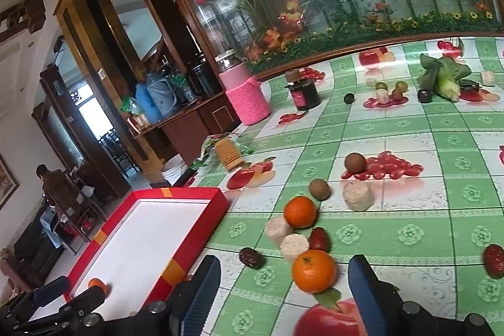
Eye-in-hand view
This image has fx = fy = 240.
- Tell me which is smaller in real life, the dark jar or the largest orange near [313, 271].
- the largest orange
- In screen terms, is the largest orange near [313, 271] up or down from the dark jar?
- down
- quick depth q: does the largest orange near [313, 271] need to go farther from the cam or closer to the cam to get to the dark jar?
- farther
